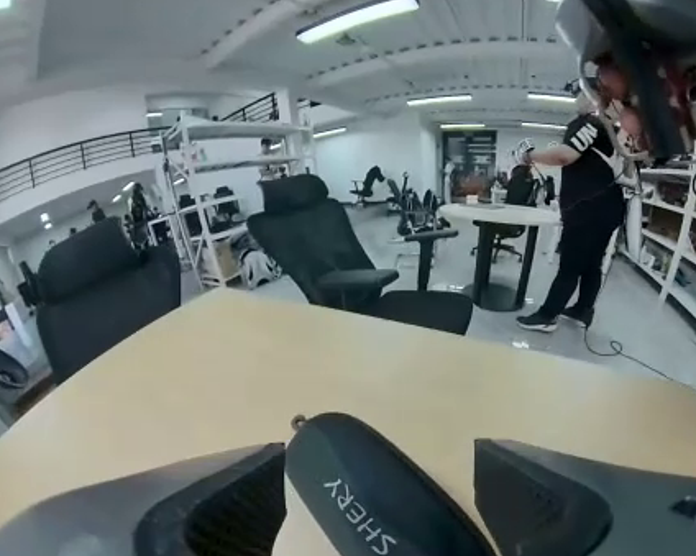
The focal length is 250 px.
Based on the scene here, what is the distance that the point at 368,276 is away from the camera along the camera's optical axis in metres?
0.60

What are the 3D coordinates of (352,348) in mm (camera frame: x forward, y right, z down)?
(339, 5, 99)

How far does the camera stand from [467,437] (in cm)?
18.3

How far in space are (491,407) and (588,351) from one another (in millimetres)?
1976

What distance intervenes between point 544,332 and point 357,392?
2042 millimetres

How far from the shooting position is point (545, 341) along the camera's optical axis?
1.46 m

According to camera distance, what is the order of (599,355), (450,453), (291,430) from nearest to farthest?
(450,453) < (291,430) < (599,355)

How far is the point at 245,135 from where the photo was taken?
121.89 inches

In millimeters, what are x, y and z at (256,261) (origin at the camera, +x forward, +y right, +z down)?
(2629, -968, -189)

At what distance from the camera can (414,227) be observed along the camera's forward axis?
8.432 feet

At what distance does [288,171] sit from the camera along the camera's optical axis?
3917mm

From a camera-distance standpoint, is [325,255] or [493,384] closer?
[493,384]

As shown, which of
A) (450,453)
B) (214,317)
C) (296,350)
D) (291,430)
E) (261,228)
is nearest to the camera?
(450,453)

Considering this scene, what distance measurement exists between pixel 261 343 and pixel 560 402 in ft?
1.37

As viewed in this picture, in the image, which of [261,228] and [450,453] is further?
[261,228]

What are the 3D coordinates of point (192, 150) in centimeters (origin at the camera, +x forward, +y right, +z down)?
(223.6, -154.1, -130.1)

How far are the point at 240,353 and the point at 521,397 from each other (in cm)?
38.9

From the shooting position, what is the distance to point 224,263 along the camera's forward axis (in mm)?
2620

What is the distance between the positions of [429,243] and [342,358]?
2.931 feet

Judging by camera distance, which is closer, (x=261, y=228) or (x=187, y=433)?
(x=187, y=433)

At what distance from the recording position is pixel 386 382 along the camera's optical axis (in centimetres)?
26.8

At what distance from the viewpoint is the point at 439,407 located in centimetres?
22.1

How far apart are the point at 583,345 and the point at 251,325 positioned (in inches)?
86.42
